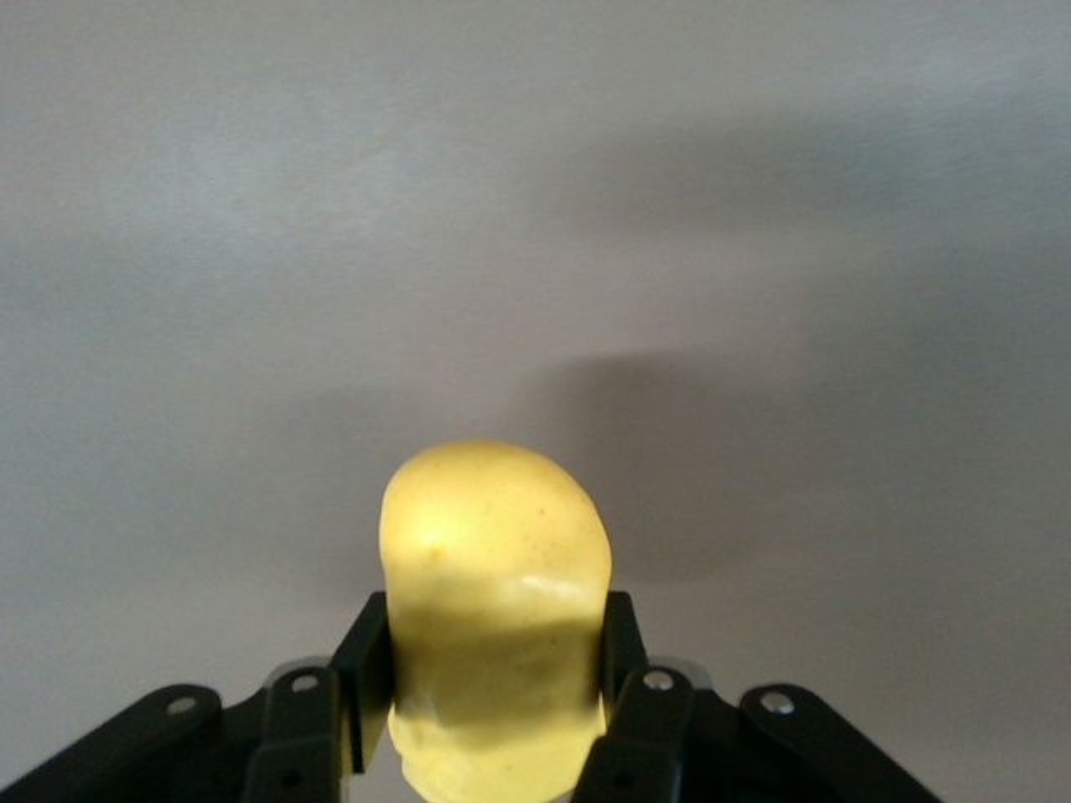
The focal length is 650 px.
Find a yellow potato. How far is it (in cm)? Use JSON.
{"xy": [492, 536], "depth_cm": 12.8}
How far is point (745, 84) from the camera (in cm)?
19.6
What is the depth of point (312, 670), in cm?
11.9
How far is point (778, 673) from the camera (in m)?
0.265
